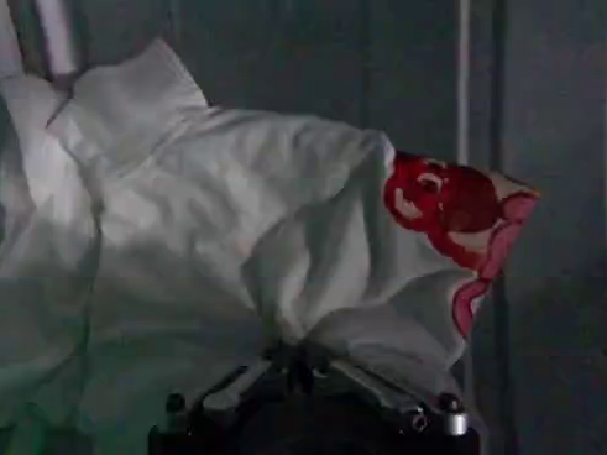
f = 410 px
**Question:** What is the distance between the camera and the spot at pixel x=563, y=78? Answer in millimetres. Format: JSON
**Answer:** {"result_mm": 203}

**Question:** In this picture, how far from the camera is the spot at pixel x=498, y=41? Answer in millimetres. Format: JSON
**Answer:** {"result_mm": 201}

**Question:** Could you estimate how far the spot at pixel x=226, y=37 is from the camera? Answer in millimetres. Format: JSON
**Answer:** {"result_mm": 201}

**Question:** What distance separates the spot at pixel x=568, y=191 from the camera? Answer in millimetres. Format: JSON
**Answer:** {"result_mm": 209}

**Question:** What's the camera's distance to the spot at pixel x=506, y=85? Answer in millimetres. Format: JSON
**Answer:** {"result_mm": 204}

